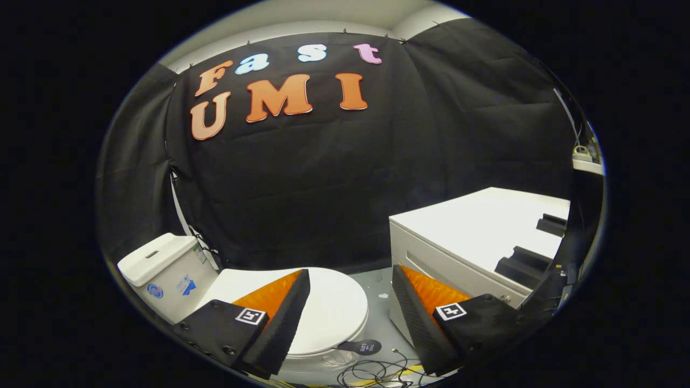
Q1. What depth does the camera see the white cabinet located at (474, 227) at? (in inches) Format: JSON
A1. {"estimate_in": 12.4}

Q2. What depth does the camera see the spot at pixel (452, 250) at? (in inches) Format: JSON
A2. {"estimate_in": 10.1}

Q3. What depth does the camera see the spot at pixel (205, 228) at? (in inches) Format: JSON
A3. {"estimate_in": 38.5}

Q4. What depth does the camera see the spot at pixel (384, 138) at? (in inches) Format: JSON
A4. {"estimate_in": 40.5}

